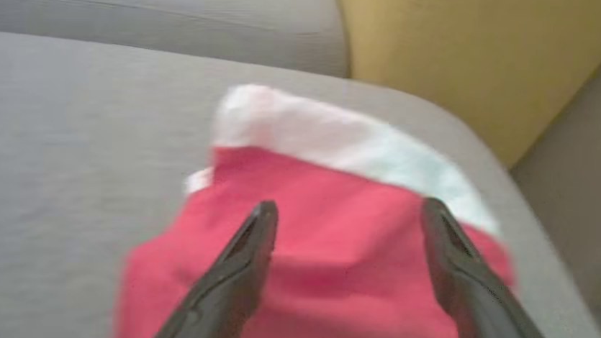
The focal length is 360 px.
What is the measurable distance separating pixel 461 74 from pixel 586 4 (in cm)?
14.8

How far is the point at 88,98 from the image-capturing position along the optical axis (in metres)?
0.237

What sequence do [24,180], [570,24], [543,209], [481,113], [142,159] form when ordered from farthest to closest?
[543,209]
[481,113]
[570,24]
[142,159]
[24,180]

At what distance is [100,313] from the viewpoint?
14.5 cm

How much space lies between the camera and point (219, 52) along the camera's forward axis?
42.5 centimetres

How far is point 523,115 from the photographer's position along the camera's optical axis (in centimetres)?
46.4

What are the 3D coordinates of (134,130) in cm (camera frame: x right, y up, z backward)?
(-9.7, 2.3, -22.2)

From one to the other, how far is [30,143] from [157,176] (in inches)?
2.61

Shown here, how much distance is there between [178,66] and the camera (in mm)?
289

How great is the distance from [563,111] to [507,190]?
0.969 ft

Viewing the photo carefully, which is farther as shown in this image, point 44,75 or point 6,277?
point 44,75

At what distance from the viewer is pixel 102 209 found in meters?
0.178

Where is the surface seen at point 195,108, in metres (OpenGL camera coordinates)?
(-0.071, 0.041, -0.253)

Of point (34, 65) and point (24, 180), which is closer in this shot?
point (24, 180)

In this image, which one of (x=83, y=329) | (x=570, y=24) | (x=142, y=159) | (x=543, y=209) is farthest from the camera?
(x=543, y=209)

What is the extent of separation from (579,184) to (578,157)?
3.8cm

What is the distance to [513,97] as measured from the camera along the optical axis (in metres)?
0.439

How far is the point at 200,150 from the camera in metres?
0.222

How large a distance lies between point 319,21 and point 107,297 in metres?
0.436

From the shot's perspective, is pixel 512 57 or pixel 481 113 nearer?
pixel 512 57

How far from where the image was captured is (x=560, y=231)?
0.480 meters

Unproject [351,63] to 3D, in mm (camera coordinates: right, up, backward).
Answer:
(71, 146, -490)

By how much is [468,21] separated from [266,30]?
0.232 m
